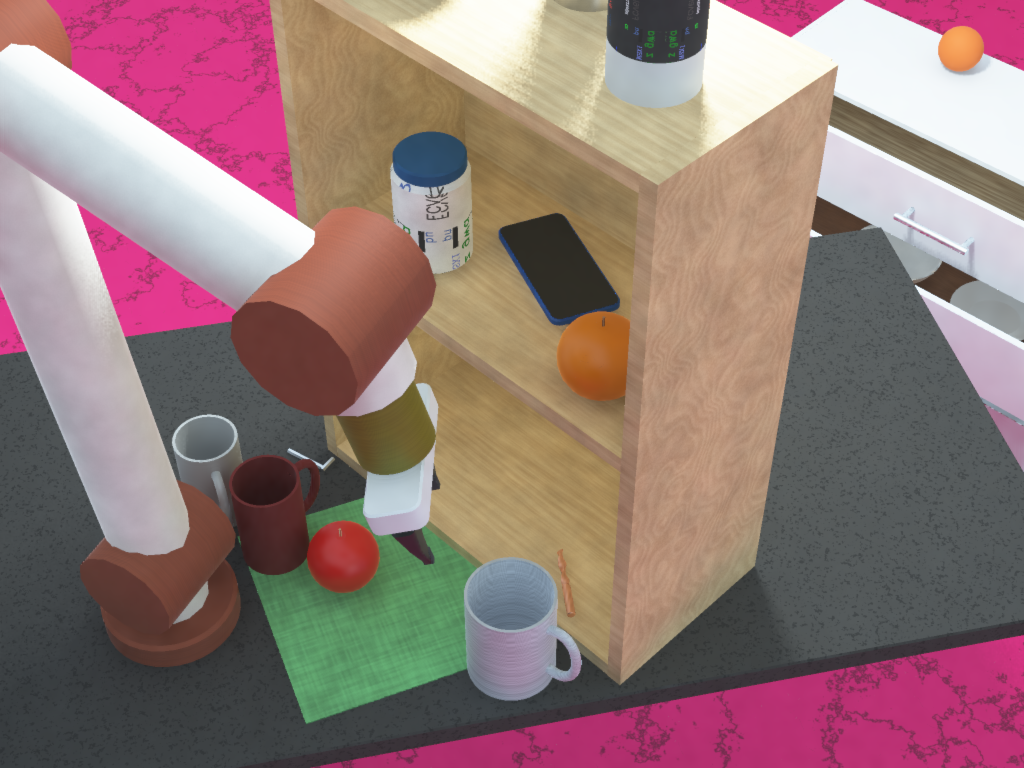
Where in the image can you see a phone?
(558, 268)

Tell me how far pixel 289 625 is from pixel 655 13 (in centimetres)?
79.2

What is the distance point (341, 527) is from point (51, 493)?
0.362 meters

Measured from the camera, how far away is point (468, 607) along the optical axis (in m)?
1.519

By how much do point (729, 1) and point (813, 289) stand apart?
2030mm

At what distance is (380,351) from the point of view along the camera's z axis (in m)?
1.134

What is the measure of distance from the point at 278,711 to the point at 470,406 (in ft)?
1.447

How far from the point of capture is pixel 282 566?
168.4 centimetres

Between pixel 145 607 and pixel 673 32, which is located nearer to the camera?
pixel 673 32

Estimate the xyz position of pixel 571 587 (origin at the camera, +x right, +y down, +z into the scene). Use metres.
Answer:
(0.062, 0.213, 1.659)

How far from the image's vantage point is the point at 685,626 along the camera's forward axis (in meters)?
1.643

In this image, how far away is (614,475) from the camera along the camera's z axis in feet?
5.798

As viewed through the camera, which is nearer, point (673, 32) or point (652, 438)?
point (673, 32)

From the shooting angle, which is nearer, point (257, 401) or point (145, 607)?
point (145, 607)

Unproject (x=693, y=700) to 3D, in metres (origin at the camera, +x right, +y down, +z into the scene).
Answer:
(0.282, 0.492, 2.467)

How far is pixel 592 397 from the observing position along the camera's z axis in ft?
4.572

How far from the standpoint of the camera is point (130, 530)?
1506 millimetres

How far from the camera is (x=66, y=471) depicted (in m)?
1.799
